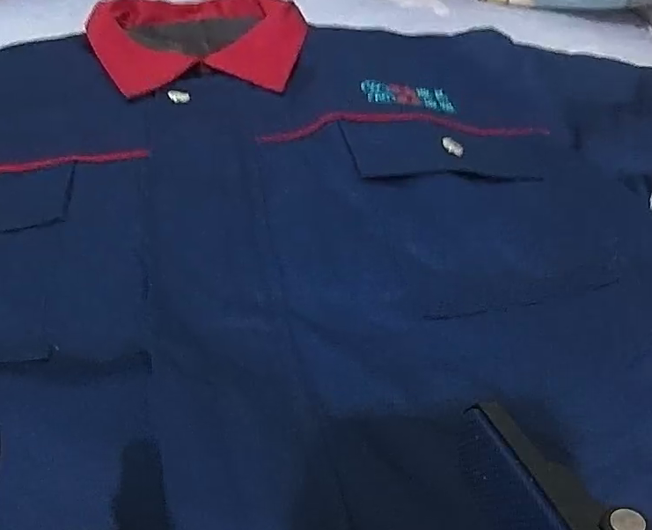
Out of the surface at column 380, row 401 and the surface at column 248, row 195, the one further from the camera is the surface at column 248, row 195.
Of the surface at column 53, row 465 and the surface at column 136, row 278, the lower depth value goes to the surface at column 53, row 465.
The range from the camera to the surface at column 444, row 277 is 25.2 centimeters.
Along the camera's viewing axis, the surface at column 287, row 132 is 31.7 centimeters out.
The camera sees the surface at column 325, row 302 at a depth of 23.5 centimeters.
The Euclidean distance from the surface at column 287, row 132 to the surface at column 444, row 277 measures 13.3 centimeters.
